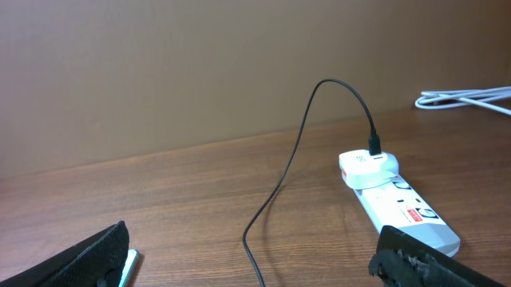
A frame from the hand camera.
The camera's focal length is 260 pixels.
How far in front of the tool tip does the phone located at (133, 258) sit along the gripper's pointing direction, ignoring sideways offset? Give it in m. Around 0.177 m.
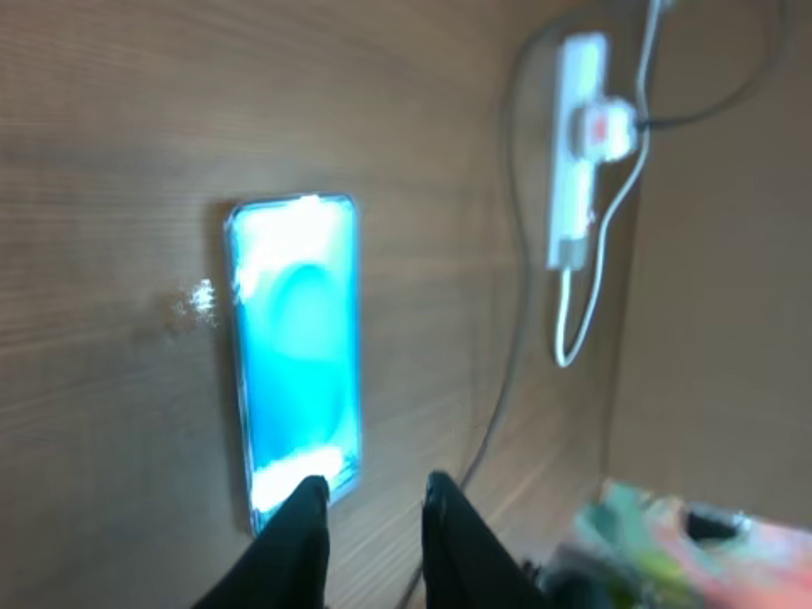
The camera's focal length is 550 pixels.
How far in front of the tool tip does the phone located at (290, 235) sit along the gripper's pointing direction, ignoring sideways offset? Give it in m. Around 0.141 m.
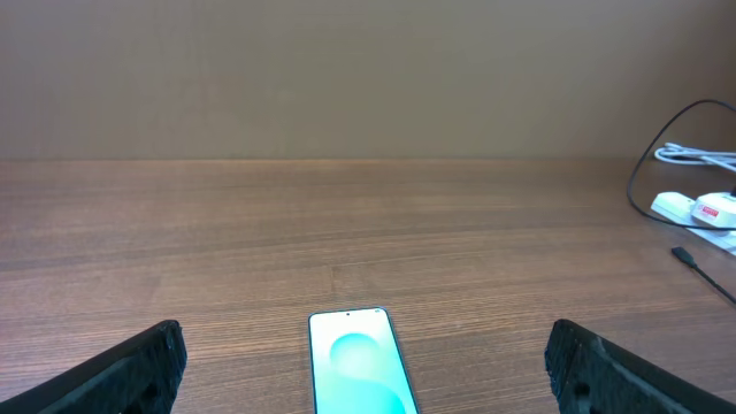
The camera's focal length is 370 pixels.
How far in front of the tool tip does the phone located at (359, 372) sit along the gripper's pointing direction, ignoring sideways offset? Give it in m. Around 0.123 m.
